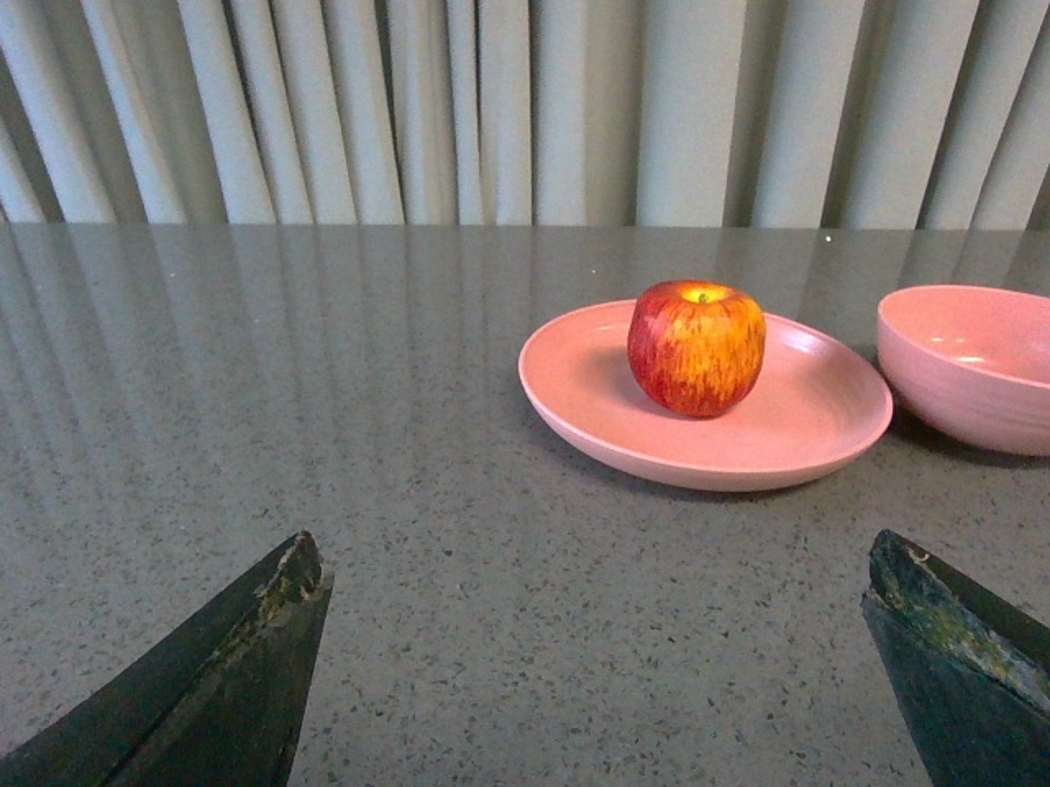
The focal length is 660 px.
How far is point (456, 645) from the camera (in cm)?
22.6
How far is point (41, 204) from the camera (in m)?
0.729
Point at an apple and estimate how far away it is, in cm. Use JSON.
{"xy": [696, 345], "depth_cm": 31.8}
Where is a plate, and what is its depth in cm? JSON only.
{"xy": [607, 412], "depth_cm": 35.8}
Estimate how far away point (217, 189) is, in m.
0.727
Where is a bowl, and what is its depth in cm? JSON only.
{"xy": [968, 384], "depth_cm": 29.7}
